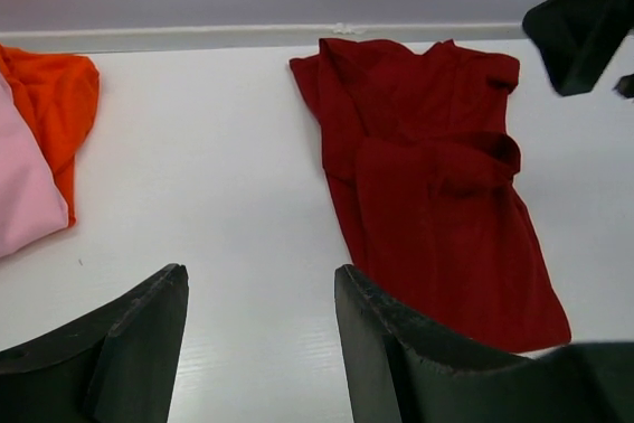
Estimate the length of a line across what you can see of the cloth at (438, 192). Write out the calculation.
Physical size: about 18.2 cm
Endpoints: (337, 212), (512, 178)
Size in the image = sqrt((512 - 337)^2 + (212 - 178)^2) = 178 px
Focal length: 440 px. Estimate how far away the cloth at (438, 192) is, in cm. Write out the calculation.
Distance from the camera = focal length * physical size / size in the image = 440 * 18.2 / 178 = 45.0 cm
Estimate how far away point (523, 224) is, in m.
0.455
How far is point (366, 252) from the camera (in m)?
0.427
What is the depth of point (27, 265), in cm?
39.0
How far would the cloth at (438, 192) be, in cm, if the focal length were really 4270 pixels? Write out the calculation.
Distance from the camera = focal length * physical size / size in the image = 4270 * 18.2 / 178 = 436.6 cm
